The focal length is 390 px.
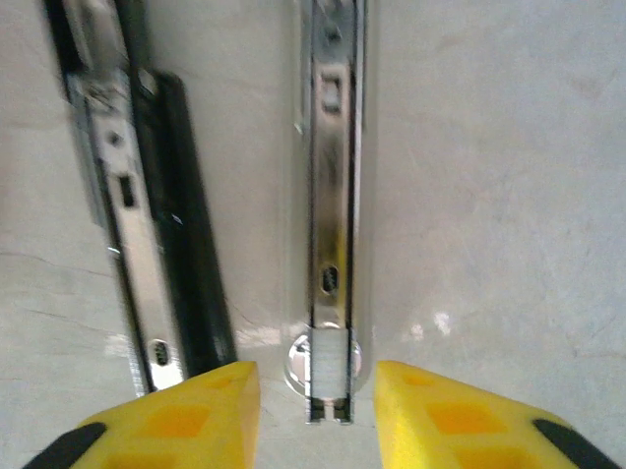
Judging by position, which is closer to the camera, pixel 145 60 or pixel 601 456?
pixel 601 456

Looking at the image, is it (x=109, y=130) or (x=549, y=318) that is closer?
(x=109, y=130)

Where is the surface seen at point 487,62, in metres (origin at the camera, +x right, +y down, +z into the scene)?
(0.060, -0.059, 0.132)

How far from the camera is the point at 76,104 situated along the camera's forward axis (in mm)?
112

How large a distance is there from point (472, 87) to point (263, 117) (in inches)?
2.91

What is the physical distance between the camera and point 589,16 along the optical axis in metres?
0.128

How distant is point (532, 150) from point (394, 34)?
64 mm

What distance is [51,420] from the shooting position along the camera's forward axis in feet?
0.557

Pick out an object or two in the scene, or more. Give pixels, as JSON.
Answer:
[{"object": "staples", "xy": [330, 360]}]

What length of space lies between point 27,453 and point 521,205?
0.238m

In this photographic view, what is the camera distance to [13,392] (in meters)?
0.167

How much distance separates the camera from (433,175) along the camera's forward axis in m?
0.141

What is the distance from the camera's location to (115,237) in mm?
122

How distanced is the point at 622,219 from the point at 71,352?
226 mm

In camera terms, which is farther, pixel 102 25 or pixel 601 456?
pixel 102 25

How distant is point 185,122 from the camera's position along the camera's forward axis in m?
0.135

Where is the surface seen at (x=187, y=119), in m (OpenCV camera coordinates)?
(-0.045, -0.041, 0.136)

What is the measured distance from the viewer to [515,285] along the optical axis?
0.151m
